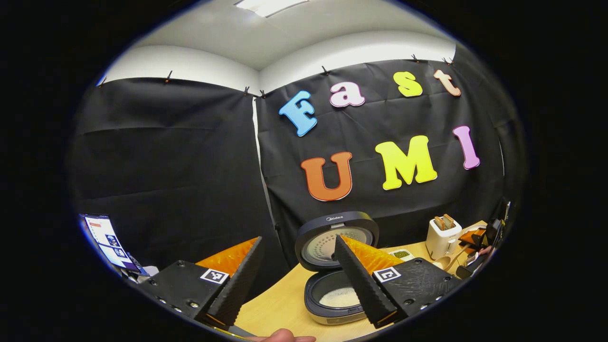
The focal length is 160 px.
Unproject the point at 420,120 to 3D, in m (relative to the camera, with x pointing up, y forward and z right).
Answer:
(0.333, 0.638, 0.683)

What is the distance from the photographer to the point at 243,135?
3.195 ft

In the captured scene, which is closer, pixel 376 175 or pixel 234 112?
pixel 376 175

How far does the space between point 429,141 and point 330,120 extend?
2.054ft

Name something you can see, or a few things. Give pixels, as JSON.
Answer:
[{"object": "rice cooker", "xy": [335, 270]}]

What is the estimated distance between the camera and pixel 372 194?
74.6cm

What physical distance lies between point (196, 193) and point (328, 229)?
0.694 metres

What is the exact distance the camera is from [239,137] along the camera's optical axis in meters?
0.941

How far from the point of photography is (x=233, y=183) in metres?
0.836

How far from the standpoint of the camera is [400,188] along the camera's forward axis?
2.226ft

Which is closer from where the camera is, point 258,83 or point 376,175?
point 376,175

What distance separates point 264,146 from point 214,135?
380mm

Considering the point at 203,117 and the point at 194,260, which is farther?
the point at 203,117

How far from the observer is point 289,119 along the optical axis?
1010 millimetres

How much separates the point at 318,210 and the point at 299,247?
589 mm

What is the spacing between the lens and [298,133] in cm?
97.6

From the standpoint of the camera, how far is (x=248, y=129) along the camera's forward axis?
3.338ft

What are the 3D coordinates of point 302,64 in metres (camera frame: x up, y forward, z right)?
(1.294, 1.245, -0.005)
